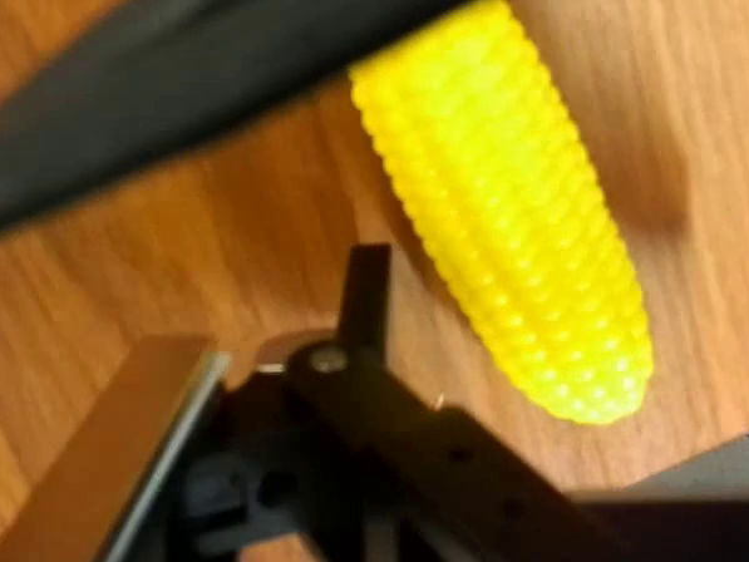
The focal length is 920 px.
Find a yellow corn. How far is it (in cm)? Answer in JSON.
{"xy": [454, 94], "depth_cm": 15.0}
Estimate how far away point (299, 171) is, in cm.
16.8
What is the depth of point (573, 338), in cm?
16.7
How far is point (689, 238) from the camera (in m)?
0.195
